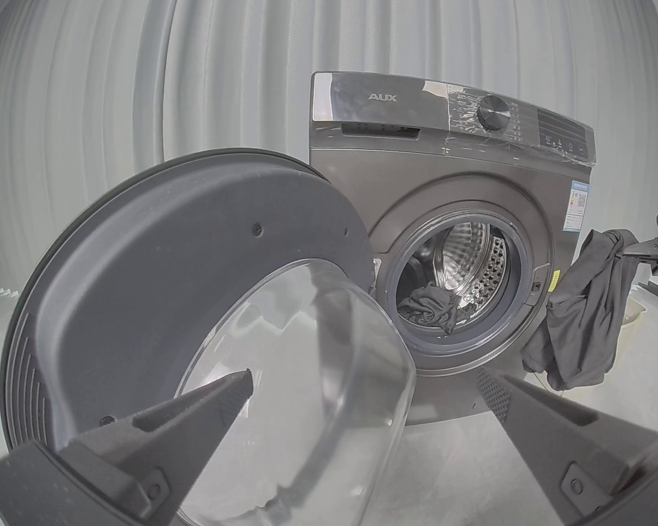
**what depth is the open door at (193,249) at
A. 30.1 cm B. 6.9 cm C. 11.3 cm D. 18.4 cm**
C. 11.3 cm

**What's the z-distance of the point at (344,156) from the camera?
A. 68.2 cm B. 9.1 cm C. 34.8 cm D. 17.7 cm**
C. 34.8 cm

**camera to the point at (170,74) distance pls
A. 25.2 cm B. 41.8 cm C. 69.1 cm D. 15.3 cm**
C. 69.1 cm

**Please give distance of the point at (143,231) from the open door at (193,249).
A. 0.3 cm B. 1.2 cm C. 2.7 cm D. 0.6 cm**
C. 2.7 cm

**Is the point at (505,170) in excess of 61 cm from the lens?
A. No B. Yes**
A. No

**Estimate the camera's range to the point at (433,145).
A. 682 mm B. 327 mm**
B. 327 mm

